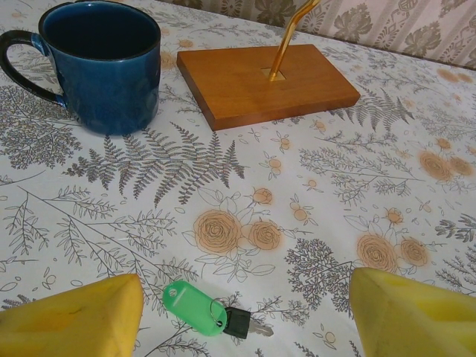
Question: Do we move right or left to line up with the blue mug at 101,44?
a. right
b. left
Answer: b

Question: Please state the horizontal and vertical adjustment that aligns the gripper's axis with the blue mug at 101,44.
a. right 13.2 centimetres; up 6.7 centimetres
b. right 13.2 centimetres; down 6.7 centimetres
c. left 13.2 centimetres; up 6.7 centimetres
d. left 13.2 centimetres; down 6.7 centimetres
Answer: c

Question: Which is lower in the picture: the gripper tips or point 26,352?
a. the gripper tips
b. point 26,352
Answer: b

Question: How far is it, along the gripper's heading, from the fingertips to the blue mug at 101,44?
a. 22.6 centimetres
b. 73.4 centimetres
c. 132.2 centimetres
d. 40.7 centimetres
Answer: a

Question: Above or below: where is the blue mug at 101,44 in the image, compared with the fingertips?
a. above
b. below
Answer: a

